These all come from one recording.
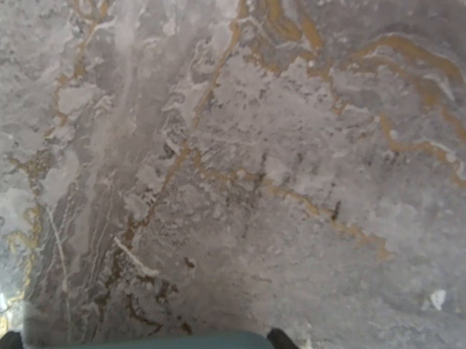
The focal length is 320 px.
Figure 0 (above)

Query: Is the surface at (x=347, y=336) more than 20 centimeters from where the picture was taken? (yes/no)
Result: No
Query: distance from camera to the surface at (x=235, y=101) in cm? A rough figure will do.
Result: 10 centimeters
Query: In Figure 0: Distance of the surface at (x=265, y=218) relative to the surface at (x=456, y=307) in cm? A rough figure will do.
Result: 7 centimeters
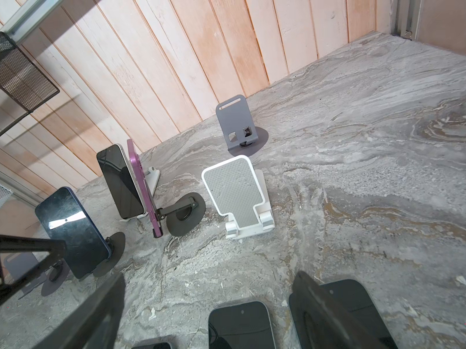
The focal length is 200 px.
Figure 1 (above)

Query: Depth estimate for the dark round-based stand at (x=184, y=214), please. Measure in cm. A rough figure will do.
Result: 35 centimeters
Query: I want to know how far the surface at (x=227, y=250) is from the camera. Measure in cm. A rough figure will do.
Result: 28 centimeters
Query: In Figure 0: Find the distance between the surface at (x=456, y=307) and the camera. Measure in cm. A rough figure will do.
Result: 13 centimeters
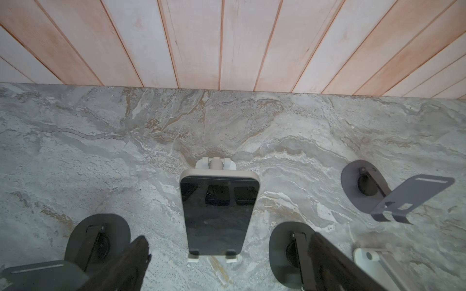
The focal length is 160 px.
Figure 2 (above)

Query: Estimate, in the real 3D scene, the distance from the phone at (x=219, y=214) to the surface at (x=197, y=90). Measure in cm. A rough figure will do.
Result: 23 centimeters
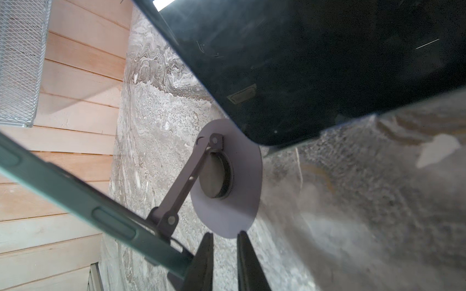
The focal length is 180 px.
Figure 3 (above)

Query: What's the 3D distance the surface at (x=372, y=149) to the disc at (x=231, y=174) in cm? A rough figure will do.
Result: 8 centimeters
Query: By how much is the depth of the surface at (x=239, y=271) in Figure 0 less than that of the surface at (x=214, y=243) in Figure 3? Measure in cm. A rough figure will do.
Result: 4 centimeters
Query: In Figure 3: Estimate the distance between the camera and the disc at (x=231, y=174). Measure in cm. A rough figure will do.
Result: 14 centimeters
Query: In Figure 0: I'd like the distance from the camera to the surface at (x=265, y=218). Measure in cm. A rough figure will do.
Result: 11 centimeters
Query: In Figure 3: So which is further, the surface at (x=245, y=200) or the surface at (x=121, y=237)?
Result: The surface at (x=245, y=200)
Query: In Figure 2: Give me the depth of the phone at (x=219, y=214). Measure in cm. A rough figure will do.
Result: 16 centimeters
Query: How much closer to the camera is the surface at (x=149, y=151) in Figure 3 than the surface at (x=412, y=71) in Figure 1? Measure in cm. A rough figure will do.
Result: 10 centimeters
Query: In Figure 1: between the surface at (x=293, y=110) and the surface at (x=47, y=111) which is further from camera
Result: The surface at (x=47, y=111)
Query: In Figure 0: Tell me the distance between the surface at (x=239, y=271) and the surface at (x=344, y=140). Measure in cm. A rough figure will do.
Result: 5 centimeters
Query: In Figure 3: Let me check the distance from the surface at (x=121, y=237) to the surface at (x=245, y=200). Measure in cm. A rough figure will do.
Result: 7 centimeters
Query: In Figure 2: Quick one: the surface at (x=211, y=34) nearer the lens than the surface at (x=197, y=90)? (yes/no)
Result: Yes
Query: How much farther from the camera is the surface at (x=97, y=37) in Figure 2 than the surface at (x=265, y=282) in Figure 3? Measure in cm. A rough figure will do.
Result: 16 centimeters
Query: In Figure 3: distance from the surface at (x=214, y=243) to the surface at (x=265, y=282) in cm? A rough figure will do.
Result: 9 centimeters
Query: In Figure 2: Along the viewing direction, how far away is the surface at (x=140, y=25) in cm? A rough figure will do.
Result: 21 centimeters
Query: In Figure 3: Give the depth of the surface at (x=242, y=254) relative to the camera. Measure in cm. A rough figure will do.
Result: 8 centimeters
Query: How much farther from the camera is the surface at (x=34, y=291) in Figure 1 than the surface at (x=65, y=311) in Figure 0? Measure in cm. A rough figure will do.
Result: 30 centimeters
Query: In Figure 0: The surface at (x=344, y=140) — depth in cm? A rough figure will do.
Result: 11 centimeters
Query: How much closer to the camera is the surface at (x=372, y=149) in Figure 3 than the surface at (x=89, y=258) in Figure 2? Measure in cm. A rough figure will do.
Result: 12 centimeters
